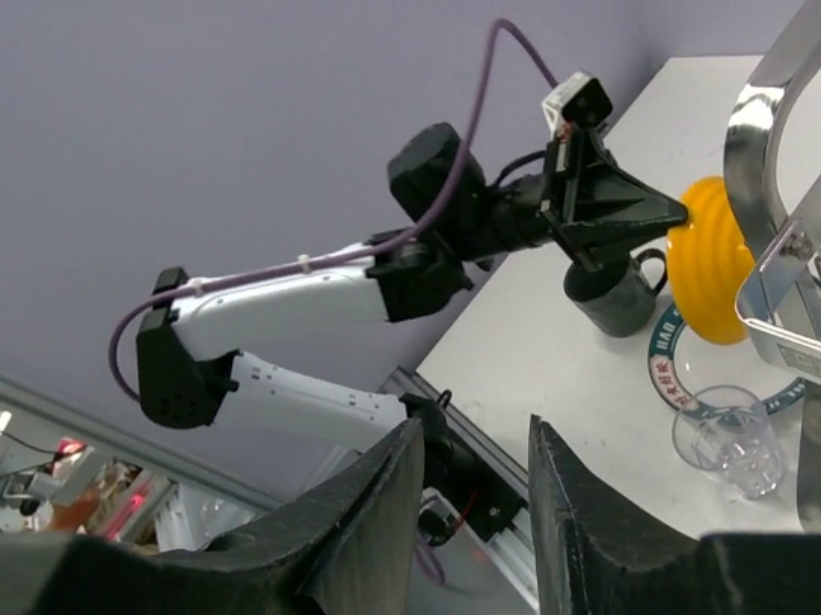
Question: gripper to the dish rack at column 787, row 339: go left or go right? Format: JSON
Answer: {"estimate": "right"}

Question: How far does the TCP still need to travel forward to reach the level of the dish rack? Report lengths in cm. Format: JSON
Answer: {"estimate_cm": 6.4}

